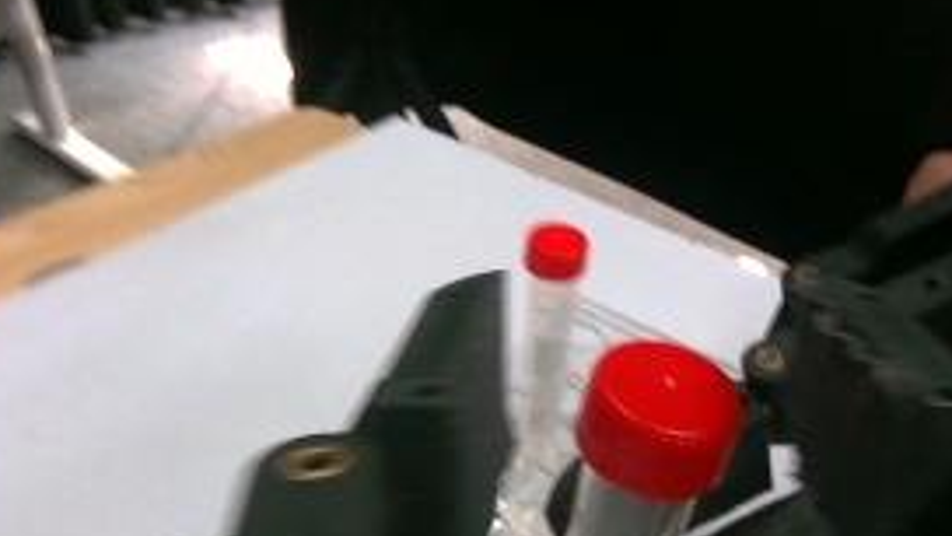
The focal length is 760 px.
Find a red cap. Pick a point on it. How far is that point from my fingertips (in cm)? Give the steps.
Where the fingertips would meet: pixel (645, 359), depth ≈ 11.4 cm
Red cap: pixel (659, 408), depth ≈ 9.7 cm
Forward = object depth - fingertip depth = 9.7 - 11.4 = -1.7 cm
Right of the fingertips ≈ 0.0 cm
Down from the fingertips ≈ 0.5 cm
Straight-line distance = √(forward² + right² + down²) = √((-1.7)² + 0.0² + 0.5²) = 1.8 cm
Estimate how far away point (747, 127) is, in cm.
112.9
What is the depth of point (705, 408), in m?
0.10
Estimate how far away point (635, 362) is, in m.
0.10
